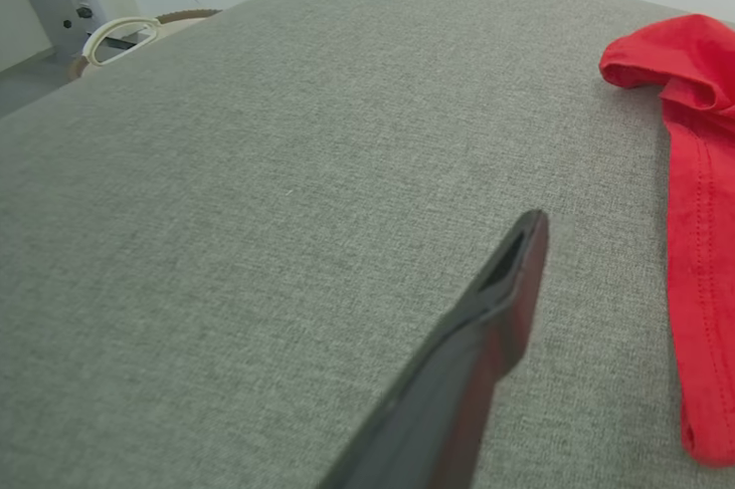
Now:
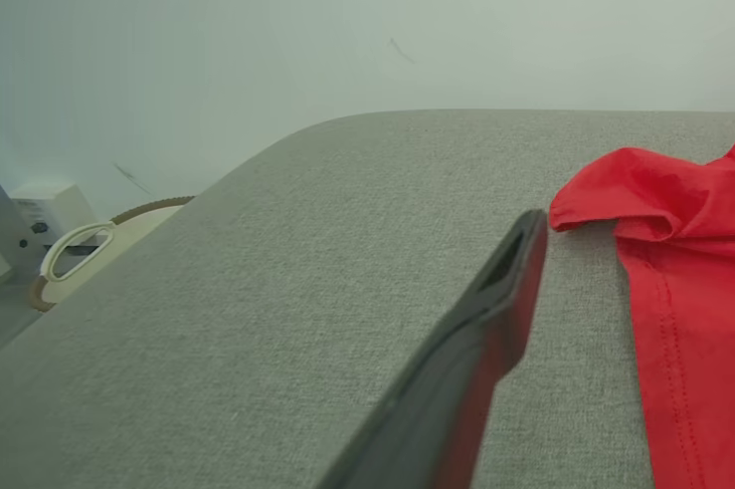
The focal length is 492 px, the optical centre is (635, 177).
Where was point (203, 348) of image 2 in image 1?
[261, 126]
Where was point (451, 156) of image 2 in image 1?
[523, 9]
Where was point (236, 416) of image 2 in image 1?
[291, 193]
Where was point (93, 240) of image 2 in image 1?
[133, 37]
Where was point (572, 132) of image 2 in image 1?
[648, 16]
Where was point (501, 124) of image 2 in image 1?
out of view
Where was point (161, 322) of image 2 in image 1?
[218, 95]
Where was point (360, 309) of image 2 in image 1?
[424, 125]
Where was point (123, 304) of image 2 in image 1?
[179, 72]
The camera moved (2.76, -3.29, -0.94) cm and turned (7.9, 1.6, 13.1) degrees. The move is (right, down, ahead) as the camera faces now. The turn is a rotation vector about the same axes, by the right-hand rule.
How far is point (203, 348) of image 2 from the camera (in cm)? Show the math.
Match in image 1: (261, 126)
Lens distortion: too large to triangulate
Estimated depth ≈ 21.0 cm
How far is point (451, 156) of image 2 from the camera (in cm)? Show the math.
Match in image 1: (523, 9)
Lens distortion: small
With the camera's turn undone = (523, 9) rotated by (-7.9, -1.6, -13.1) degrees = (486, 110)
Parallax in y = 110 - 156 = -46 px
Pixels from centre = 110 - 177 = -67 px
Depth = (focal length · move down - pixels from centre · move ahead) / parallax = (492 · (-3.29) - (-67) · (-0.94)) / (-46) = (-1618.68 - 62.98) / (-46) = -1681.66 / (-46) = 36.6 cm
